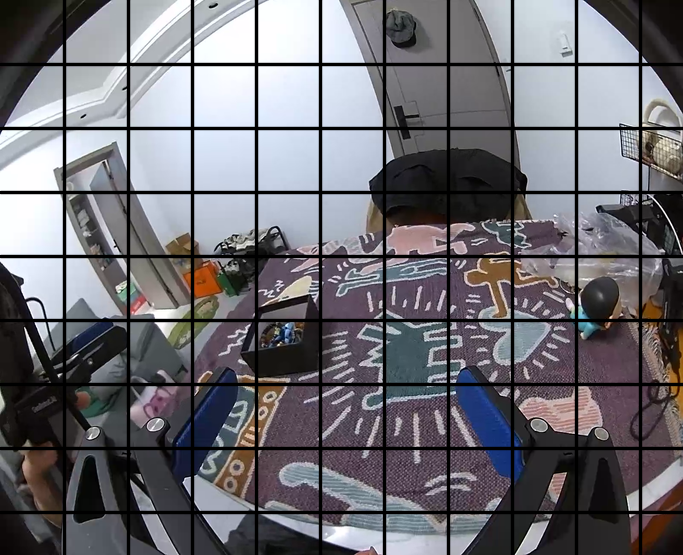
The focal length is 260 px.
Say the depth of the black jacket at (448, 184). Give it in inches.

27.4 inches

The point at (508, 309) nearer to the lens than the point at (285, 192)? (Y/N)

Y

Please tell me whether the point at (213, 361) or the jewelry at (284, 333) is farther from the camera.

the point at (213, 361)

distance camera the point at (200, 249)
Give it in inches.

94.2 inches

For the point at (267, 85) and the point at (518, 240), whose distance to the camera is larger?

the point at (267, 85)

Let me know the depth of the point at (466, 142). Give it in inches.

54.8 inches

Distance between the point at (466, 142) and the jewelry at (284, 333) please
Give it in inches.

67.2 inches

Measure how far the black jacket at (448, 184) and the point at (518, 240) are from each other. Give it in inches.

12.4 inches

